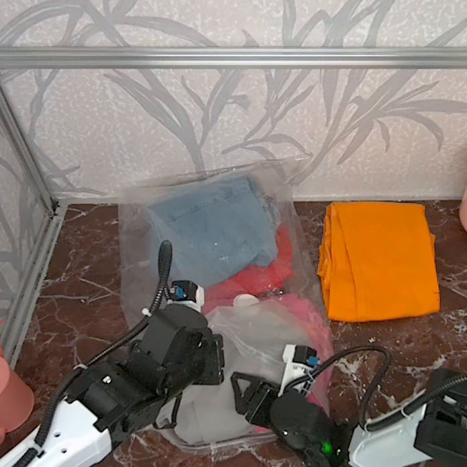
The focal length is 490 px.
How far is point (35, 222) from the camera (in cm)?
122.3
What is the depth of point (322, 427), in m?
0.682
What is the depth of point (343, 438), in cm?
70.6
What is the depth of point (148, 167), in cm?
119.4
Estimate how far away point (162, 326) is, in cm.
56.7
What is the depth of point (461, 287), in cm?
107.3
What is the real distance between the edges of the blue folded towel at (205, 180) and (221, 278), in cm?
24.3
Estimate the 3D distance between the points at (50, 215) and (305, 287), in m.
0.682
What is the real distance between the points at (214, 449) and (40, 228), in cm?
73.2
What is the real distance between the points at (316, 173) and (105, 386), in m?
0.814
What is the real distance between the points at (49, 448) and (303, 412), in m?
0.330
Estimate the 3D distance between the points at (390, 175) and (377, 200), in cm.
7.3
